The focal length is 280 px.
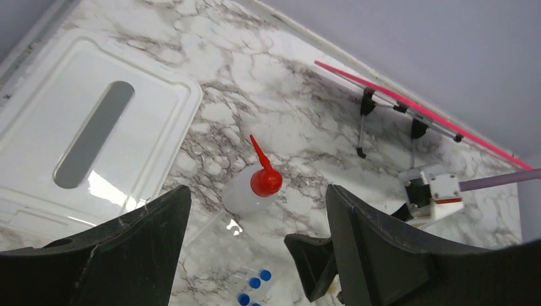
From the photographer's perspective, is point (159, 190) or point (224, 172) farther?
point (224, 172)

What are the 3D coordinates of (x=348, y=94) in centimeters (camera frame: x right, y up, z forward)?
(16.7, 13.7, 60.9)

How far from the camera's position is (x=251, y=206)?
1.194 feet

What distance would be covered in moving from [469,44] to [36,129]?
746mm

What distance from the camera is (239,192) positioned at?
0.358m

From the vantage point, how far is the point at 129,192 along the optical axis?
14.75 inches

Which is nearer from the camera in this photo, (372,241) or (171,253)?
(372,241)

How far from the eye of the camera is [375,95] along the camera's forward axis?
2.081ft

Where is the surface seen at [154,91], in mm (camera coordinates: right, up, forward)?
(-184, 100, 425)

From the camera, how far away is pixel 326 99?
0.578 m

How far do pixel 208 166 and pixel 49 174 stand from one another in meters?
0.203

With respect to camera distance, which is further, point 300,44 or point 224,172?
point 300,44

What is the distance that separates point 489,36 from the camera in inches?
20.46

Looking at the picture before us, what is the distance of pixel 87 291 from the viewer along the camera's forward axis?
0.065m

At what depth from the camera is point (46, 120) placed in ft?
1.175

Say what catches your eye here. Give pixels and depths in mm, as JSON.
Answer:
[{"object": "bottle", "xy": [245, 194], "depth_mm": 348}]

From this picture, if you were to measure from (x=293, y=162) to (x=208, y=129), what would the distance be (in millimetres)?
162

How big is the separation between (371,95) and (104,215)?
542mm
